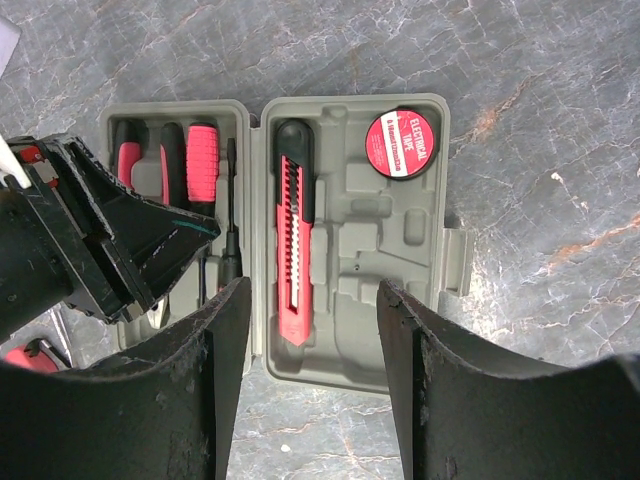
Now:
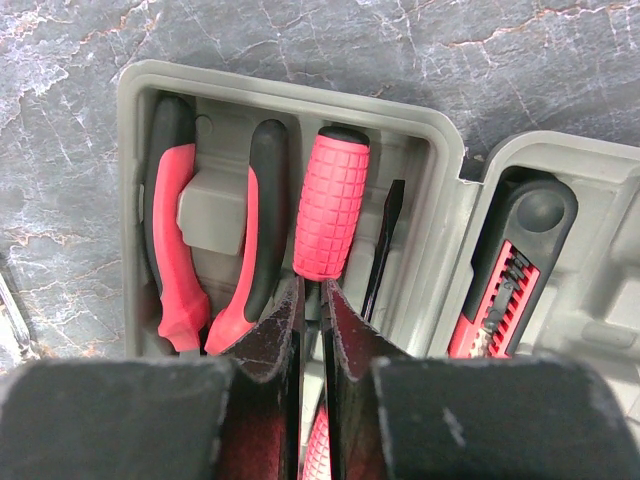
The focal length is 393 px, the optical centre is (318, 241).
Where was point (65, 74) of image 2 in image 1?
[74, 121]
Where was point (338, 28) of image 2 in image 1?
[194, 73]
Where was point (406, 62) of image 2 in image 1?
[227, 81]
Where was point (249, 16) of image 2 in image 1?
[155, 76]
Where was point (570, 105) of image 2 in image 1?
[301, 84]
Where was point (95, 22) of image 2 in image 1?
[88, 93]
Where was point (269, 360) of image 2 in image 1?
on the gripper
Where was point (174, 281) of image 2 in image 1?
hidden
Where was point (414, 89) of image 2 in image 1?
[233, 92]
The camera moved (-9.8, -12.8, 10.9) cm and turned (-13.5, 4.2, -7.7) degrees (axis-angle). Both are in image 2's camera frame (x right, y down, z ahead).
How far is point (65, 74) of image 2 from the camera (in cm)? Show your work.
Same point in image 1: (74, 121)
Lens distortion: small
Without the rotation = (74, 121) rotated by (13.5, -4.2, 7.7) degrees = (27, -42)
Parallax in y = -42 − 74 = -116 px
Pixels from centre = -42 − 241 = -283 px
Depth = (focal length × move down − pixels from centre × move ahead) / parallax = (393 × (-12.8) − (-283) × 10.9) / (-116) = (-5030.4 − (-3084.7)) / (-116) = -1945.7 / (-116) = 16.8 cm
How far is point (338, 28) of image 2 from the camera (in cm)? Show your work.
Same point in image 1: (194, 73)
Lens distortion: small
Without the rotation = (194, 73) rotated by (13.5, -4.2, 7.7) degrees = (175, -79)
Parallax in x = 175 − 338 = -163 px
Pixels from centre = 175 − 318 = -143 px
Depth = (focal length × move right − pixels from centre × move ahead) / parallax = (393 × (-9.8) − (-143) × 10.9) / (-163) = (-3851.4 − (-1558.7)) / (-163) = -2292.7 / (-163) = 14.1 cm
